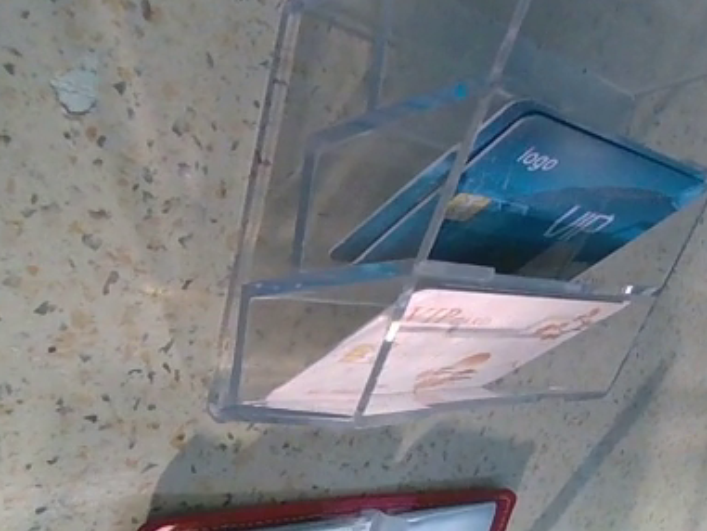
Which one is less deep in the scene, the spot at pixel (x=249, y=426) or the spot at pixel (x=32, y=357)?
spot at pixel (x=32, y=357)
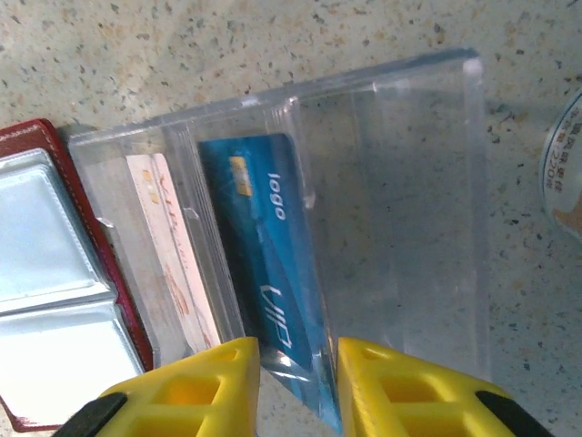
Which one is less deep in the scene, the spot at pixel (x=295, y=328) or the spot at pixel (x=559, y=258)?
spot at pixel (x=295, y=328)
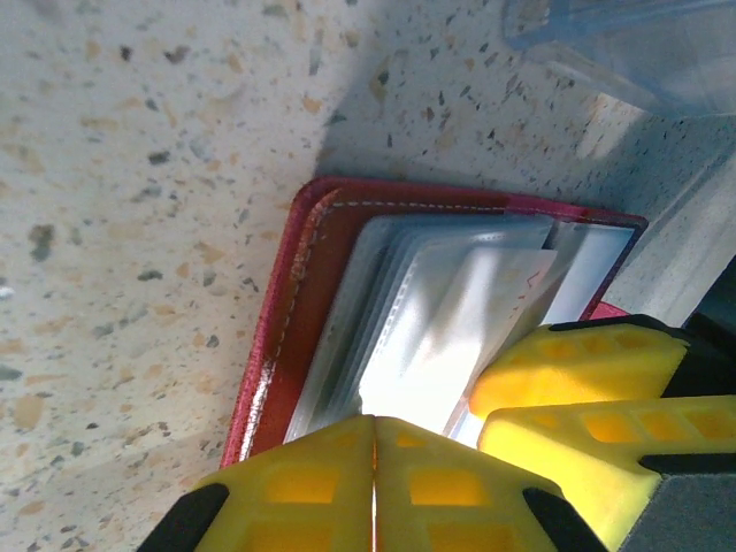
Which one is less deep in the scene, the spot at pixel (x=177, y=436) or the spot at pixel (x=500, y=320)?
spot at pixel (x=177, y=436)
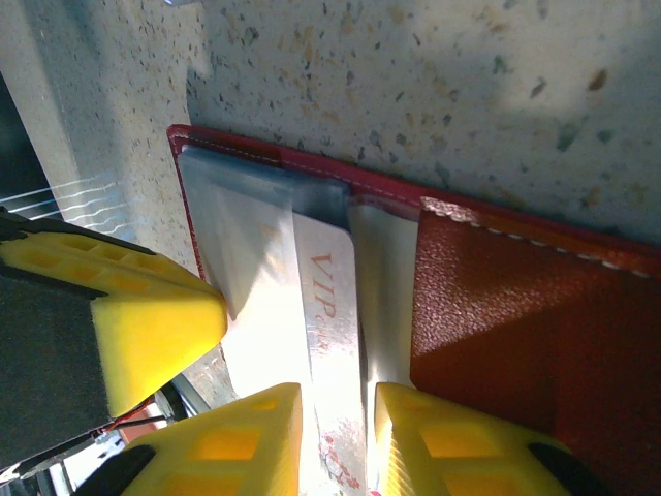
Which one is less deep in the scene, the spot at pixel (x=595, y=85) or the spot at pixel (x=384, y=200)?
spot at pixel (x=595, y=85)
